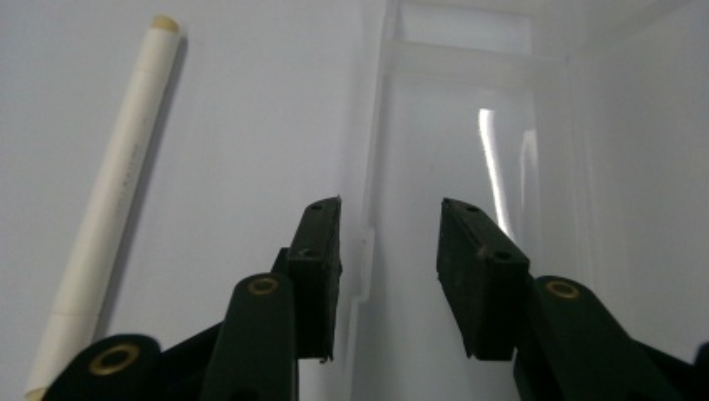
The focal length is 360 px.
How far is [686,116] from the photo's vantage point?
15.5cm

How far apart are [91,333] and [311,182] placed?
0.293ft

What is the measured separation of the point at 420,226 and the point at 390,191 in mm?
18

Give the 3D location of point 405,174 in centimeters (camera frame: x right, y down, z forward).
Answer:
(2.0, -1.0, 14.4)

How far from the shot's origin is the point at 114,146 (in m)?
0.133

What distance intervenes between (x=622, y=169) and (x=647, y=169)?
1.1cm

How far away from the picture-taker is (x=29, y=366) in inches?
4.75

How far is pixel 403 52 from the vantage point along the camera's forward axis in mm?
161

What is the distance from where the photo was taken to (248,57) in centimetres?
15.8

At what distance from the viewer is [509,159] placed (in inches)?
5.79

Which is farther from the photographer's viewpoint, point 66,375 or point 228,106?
point 228,106

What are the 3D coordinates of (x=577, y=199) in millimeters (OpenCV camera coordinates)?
(88, 0, 143)

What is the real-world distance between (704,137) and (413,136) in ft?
0.404

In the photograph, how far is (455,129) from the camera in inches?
5.92

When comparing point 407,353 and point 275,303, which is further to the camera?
point 407,353

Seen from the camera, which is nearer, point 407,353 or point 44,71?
point 407,353

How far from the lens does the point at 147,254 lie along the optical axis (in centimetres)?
13.2
